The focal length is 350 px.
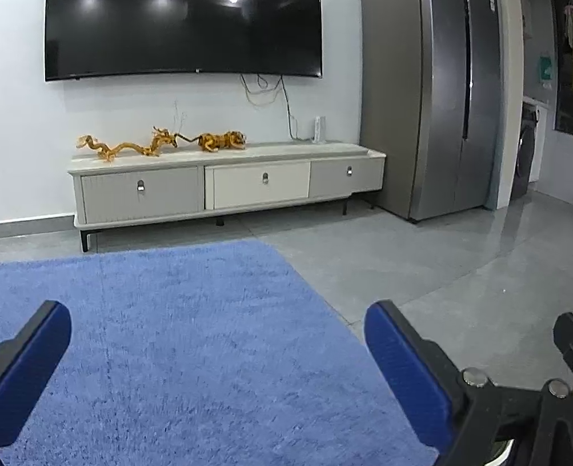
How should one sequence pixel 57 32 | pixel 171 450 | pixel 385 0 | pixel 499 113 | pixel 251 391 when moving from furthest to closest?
pixel 499 113
pixel 385 0
pixel 57 32
pixel 251 391
pixel 171 450

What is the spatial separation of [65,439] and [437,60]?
7.159 ft

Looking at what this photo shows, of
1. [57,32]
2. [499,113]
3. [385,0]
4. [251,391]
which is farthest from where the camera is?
[499,113]

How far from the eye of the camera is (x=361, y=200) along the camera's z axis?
2.45m

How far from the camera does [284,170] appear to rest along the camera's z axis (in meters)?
1.86

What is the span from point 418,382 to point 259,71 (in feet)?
6.44

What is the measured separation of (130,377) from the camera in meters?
0.32

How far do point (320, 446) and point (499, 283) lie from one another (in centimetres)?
156.2

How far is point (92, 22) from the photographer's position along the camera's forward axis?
127.0cm

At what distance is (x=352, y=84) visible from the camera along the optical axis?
222.0cm

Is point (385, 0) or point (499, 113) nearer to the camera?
point (385, 0)

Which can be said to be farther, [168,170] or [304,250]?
[304,250]

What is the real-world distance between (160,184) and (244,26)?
3.224ft

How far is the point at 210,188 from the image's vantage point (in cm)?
168.9

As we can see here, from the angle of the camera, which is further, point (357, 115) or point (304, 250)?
point (357, 115)

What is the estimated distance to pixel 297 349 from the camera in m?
0.40

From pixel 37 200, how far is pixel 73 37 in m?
0.88

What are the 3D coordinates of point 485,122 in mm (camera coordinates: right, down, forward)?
(1476, -735, 2156)

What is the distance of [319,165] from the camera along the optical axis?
195.8 cm

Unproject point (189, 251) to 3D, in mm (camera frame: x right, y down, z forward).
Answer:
(-166, 34, 591)

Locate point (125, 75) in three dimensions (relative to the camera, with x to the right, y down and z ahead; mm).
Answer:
(-793, -798, 1509)

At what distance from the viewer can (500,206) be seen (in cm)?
254.0

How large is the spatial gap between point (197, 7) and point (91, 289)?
5.354 ft
